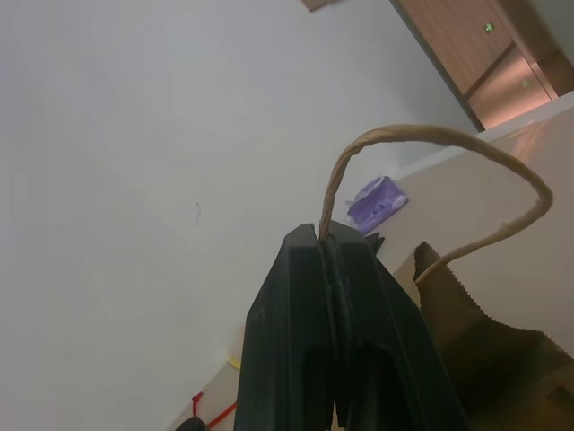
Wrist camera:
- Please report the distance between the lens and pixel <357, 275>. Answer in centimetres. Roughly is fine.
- 7 centimetres
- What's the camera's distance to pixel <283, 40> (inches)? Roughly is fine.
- 35 inches
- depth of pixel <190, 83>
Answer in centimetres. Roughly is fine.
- 78 centimetres
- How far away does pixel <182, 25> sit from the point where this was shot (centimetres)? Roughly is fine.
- 79 centimetres
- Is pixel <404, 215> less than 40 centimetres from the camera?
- No
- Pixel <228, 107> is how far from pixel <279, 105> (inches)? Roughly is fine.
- 5 inches
